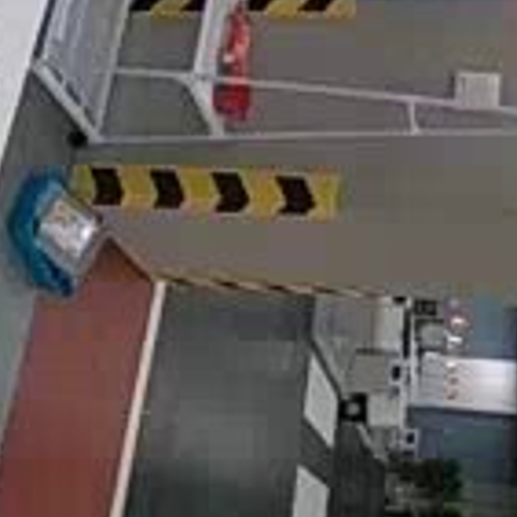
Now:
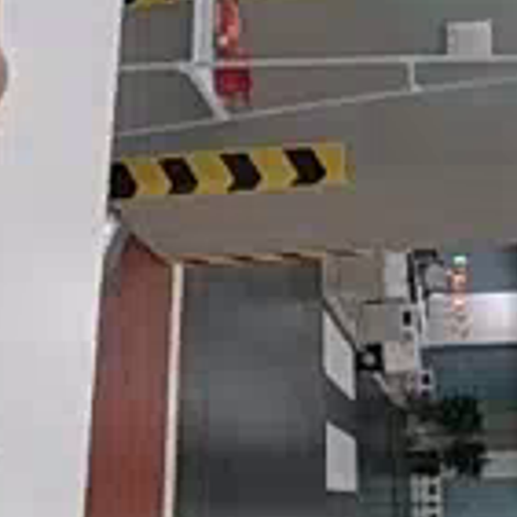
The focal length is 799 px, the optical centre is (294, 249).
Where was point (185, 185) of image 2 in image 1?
[172, 199]
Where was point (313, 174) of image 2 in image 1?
[302, 204]
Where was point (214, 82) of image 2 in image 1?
[213, 98]
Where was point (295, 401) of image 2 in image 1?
[268, 440]
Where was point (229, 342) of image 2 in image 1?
[205, 369]
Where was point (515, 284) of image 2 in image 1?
[511, 353]
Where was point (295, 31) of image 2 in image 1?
[304, 59]
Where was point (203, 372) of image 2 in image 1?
[173, 395]
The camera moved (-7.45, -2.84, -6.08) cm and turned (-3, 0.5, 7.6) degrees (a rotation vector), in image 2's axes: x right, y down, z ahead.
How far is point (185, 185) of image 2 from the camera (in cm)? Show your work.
Match in image 1: (172, 199)
Lens distortion: small
Corrected for the turn = (172, 199) rotated by (3, -0.5, -7.6) degrees = (156, 174)
Disparity in x = 156 - 185 = -29 px
Pixels from centre = 156 - 294 = -138 px
Depth = (focal length * move right - pixels from centre * move ahead) / disparity = (799 * (-7.45) - (-138) * (-6.08)) / (-29) = (-5952.55 - 839.04) / (-29) = -6791.59 / (-29) = 234.2 cm
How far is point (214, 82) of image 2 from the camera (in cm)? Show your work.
Match in image 1: (213, 98)
Lens distortion: small
Corrected for the turn = (213, 98) rotated by (3, -0.5, -7.6) degrees = (183, 67)
Disparity in x = 183 - 214 = -31 px
Pixels from centre = 183 - 294 = -111 px
Depth = (focal length * move right - pixels from centre * move ahead) / disparity = (799 * (-7.45) - (-111) * (-6.08)) / (-31) = (-5952.55 - 674.88) / (-31) = -6627.43 / (-31) = 213.8 cm
